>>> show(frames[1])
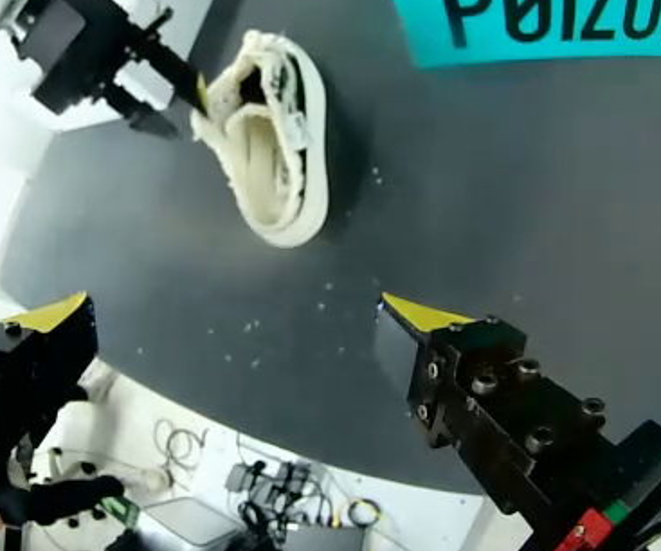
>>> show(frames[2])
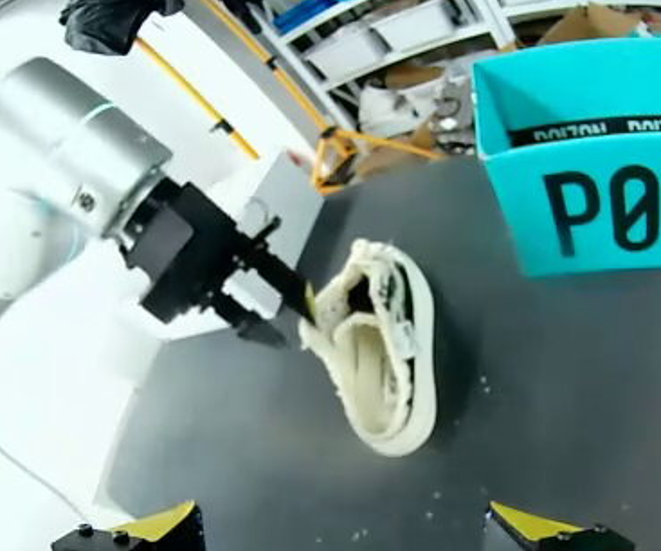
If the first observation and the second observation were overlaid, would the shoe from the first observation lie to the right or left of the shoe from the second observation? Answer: left
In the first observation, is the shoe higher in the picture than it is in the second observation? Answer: yes
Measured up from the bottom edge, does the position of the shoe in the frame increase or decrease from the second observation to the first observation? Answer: increase
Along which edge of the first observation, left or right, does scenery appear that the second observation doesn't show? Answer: right
